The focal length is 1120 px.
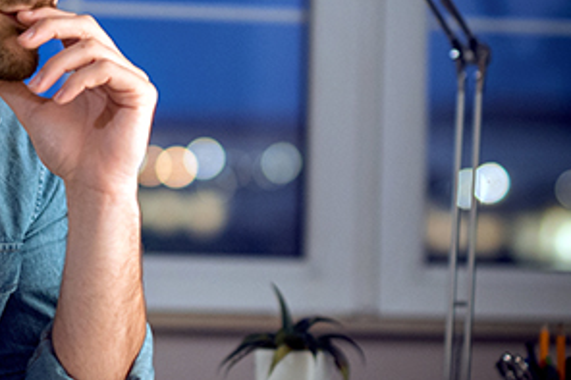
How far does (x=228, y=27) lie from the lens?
2.27 metres

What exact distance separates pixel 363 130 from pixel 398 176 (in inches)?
4.5

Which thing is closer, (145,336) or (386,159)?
(145,336)

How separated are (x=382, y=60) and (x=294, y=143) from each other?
244 mm

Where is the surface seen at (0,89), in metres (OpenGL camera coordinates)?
(-0.34, 0.12, -1.31)

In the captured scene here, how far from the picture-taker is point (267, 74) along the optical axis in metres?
2.27

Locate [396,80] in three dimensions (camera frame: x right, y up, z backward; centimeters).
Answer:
(22, 22, -225)

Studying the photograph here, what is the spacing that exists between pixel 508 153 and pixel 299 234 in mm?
466

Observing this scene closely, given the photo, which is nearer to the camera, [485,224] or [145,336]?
[145,336]

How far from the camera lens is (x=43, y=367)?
47.9 inches

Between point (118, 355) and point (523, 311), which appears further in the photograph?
point (523, 311)

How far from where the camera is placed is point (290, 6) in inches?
89.7

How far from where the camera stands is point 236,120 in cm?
227

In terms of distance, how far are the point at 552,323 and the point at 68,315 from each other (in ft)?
4.28

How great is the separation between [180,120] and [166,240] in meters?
0.24

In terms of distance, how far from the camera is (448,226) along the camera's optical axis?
2.31m

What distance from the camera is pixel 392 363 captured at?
219 cm

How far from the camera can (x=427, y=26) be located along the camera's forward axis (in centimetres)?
229

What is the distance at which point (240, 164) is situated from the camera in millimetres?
2263

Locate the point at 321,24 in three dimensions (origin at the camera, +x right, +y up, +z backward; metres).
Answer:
(0.07, 0.33, -2.24)

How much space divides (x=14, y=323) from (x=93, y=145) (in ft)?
0.81
